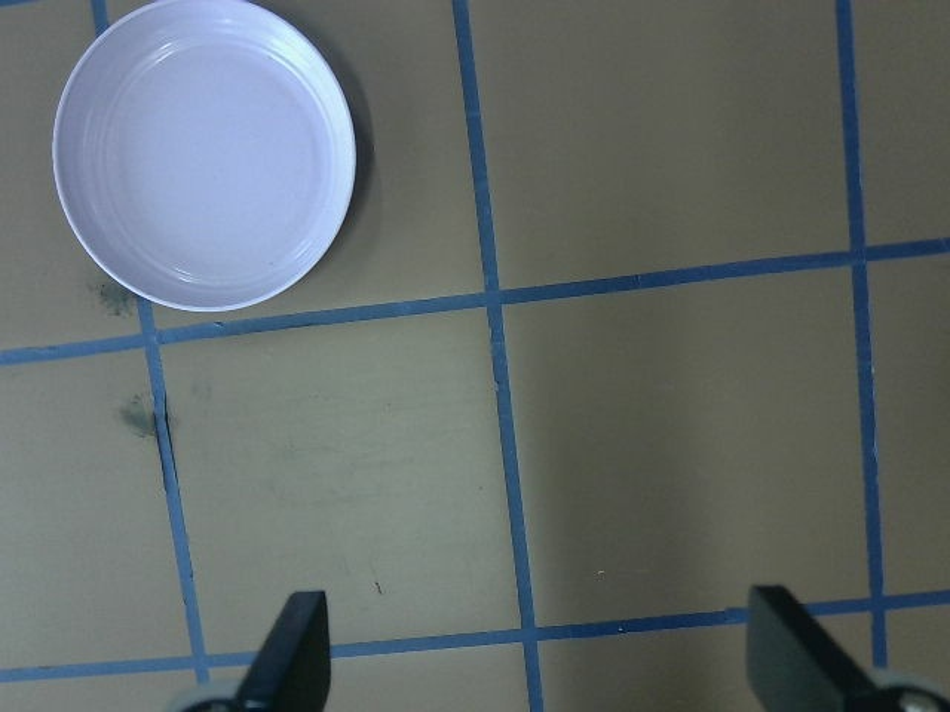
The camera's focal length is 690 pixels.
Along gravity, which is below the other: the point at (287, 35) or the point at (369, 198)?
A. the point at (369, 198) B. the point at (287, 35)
A
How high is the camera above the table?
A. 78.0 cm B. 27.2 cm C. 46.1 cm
C
